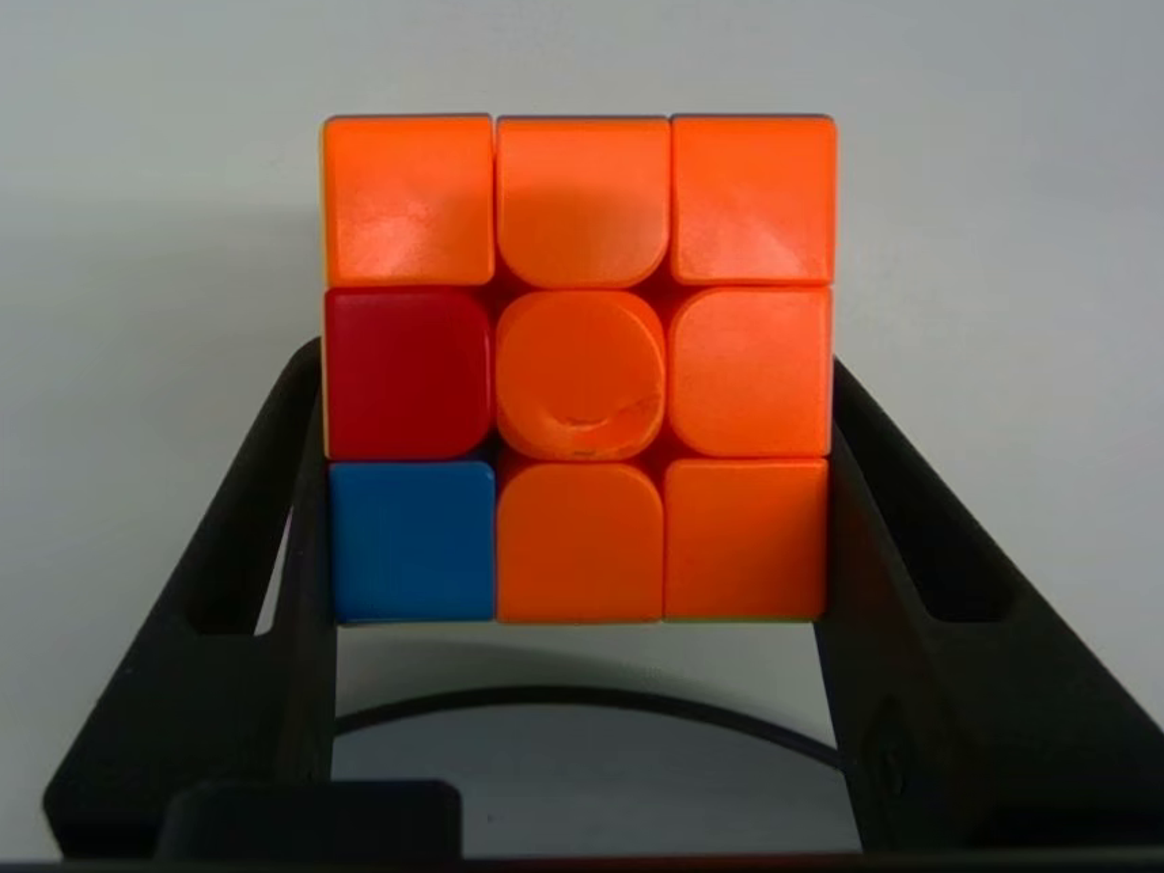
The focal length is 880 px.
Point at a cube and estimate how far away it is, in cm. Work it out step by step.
Location: (577, 368)
Edge pixels: (495, 376), (666, 376)
Size in the image = 666 - 495 = 171 px
Real size: about 2.0 cm
Distance = focal length * real size / size in the image = 880 * 2.0 / 171 = 10.3 cm
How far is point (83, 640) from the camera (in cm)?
17.8
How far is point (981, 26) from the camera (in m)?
0.176
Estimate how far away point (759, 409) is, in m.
0.103
